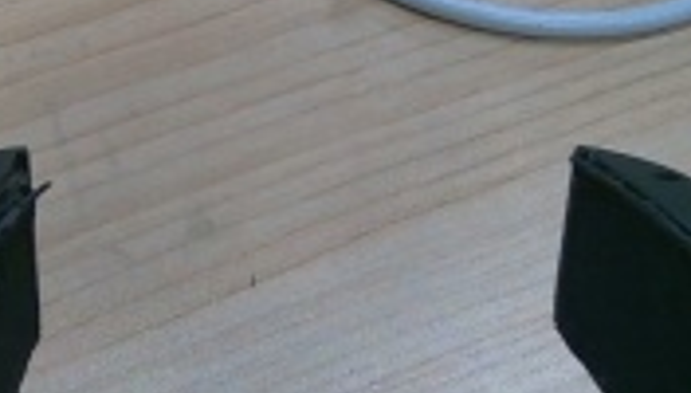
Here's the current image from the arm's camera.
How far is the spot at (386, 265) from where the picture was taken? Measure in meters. approx. 0.164 meters
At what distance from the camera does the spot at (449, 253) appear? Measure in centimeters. approx. 16.6 centimeters
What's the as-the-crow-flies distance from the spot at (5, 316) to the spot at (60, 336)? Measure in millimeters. approx. 70 millimeters
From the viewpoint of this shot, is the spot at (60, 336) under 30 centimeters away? yep
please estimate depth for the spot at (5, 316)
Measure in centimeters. approx. 8.3 centimeters
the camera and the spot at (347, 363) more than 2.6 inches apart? yep
